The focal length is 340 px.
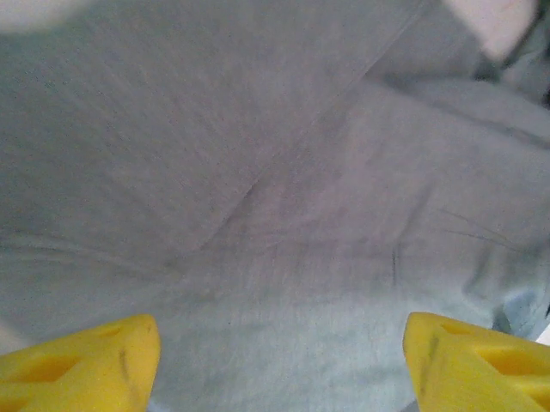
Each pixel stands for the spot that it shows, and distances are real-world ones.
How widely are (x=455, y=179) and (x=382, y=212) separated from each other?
0.080 m

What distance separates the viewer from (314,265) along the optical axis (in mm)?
233

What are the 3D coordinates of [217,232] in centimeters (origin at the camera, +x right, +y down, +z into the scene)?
(-3.3, 1.5, 19.2)

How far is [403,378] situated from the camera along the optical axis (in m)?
0.321

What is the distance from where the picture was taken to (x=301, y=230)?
0.717ft

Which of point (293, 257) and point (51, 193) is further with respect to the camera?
point (293, 257)

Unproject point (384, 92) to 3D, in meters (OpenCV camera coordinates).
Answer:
(0.071, -0.073, 0.218)

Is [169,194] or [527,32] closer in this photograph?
[169,194]

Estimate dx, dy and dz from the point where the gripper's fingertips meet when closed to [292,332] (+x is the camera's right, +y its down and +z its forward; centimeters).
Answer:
(1.1, 5.7, 14.9)

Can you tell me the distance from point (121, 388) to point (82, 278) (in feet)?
0.359

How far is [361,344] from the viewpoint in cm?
28.4

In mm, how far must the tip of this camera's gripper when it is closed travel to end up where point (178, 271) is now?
109

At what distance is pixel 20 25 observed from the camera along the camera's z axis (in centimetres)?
12.8

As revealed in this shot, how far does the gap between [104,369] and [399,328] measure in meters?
0.288

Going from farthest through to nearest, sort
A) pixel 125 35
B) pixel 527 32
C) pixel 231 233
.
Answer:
pixel 527 32, pixel 231 233, pixel 125 35

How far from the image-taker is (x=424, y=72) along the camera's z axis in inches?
9.00

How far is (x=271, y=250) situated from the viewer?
0.697 feet

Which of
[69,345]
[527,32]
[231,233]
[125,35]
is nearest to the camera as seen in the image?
[69,345]

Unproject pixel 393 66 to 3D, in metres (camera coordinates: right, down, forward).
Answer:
(0.075, -0.089, 0.215)

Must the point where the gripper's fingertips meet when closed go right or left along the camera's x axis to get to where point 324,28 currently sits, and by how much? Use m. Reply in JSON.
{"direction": "right", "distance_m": 0.025}

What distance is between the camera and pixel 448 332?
0.077 m

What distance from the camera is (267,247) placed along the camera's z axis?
0.211 meters

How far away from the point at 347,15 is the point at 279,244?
14.0 centimetres

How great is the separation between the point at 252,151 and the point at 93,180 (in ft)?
0.263

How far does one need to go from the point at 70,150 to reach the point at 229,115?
7.5cm

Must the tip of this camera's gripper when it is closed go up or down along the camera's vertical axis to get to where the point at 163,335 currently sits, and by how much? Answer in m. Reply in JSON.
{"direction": "down", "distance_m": 0.040}
